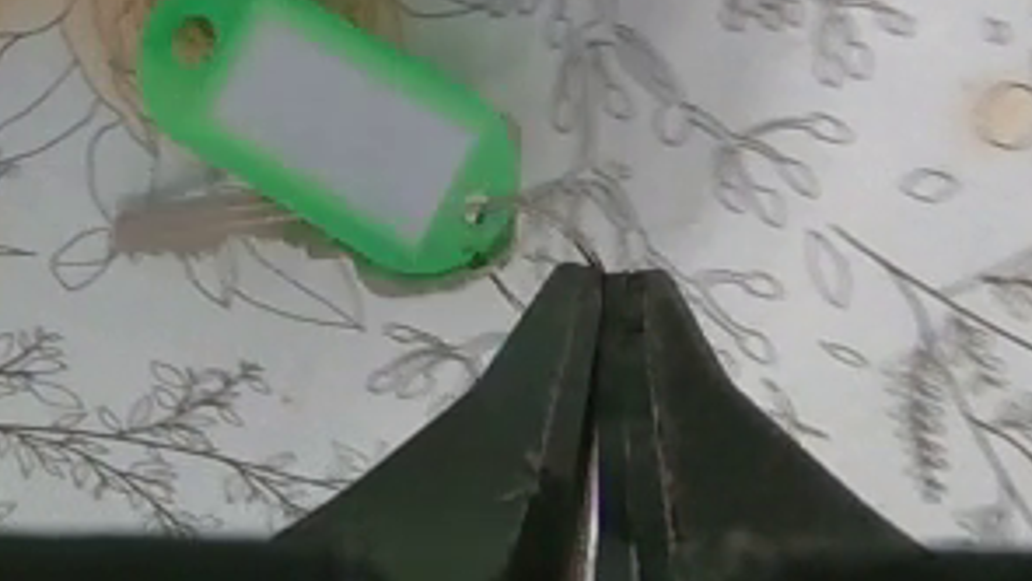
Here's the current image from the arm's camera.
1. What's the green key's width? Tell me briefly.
About 2.3 centimetres across.
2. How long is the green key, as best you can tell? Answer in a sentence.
It comes to about 5.0 centimetres.
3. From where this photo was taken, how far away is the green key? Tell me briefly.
About 15.4 centimetres.
